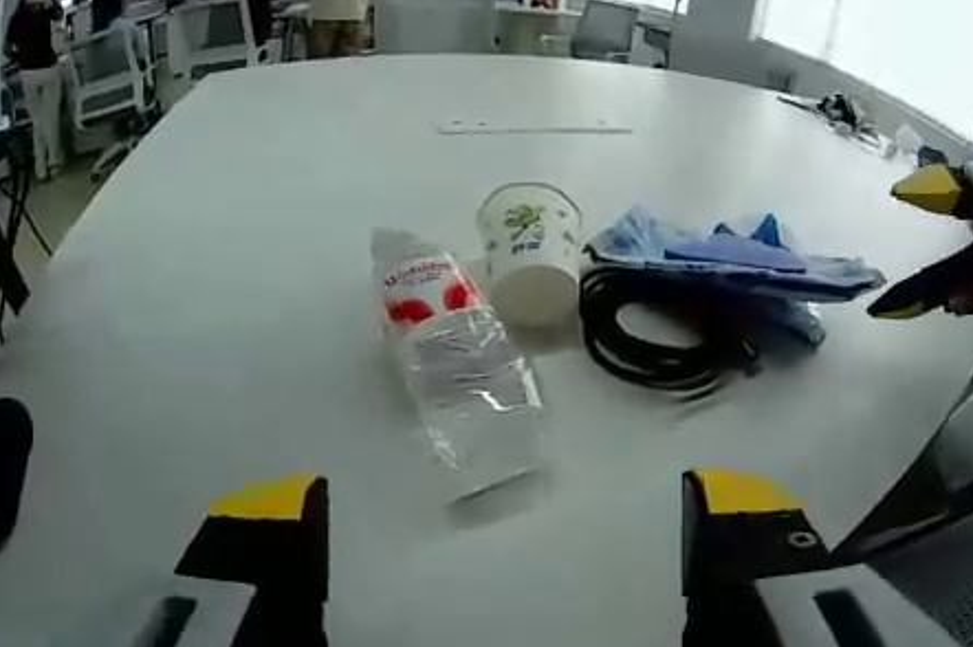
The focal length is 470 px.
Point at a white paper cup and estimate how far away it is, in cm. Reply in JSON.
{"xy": [529, 249], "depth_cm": 26.8}
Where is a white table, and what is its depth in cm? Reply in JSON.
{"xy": [269, 190], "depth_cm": 41.4}
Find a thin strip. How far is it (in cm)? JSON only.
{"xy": [529, 126], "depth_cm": 62.5}
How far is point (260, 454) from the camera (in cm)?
19.7
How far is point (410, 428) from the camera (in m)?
0.225
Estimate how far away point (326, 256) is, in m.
0.335
